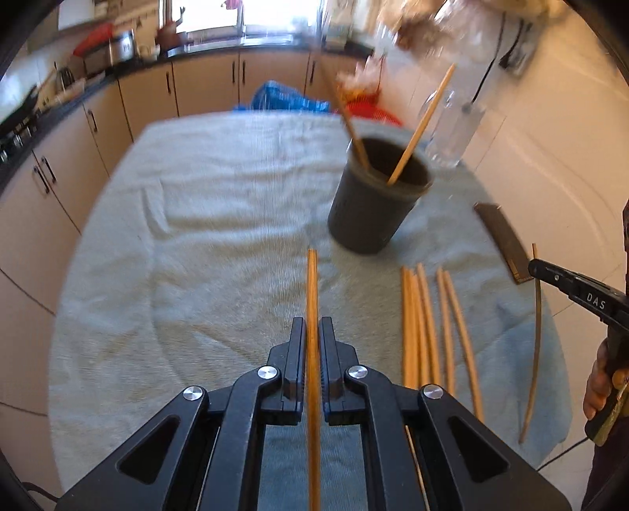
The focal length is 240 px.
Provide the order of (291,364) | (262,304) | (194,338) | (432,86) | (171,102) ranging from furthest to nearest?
(171,102), (432,86), (262,304), (194,338), (291,364)

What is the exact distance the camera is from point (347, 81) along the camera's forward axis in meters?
0.909

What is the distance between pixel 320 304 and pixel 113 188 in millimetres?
348

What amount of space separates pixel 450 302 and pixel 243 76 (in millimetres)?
1361

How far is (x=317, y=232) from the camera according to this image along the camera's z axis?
0.868ft

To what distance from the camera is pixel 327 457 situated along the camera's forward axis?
144 mm

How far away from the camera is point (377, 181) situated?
0.179 meters

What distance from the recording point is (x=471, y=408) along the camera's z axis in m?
0.172

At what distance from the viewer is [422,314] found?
224 millimetres

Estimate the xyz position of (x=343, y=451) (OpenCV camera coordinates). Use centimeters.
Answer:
(2.4, 15.0, 14.8)

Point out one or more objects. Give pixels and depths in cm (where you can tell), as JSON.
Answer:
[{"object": "dark cup", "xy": [374, 201], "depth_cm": 19.6}, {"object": "chopstick", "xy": [313, 283]}]

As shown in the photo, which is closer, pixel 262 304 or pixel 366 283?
pixel 262 304

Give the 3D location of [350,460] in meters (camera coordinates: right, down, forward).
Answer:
(0.030, 0.159, 0.144)

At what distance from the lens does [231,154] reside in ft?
1.074

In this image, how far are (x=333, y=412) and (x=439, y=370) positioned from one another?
187mm

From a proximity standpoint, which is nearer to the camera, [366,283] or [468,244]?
[366,283]

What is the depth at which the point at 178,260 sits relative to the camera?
21.9cm

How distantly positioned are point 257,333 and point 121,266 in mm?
170
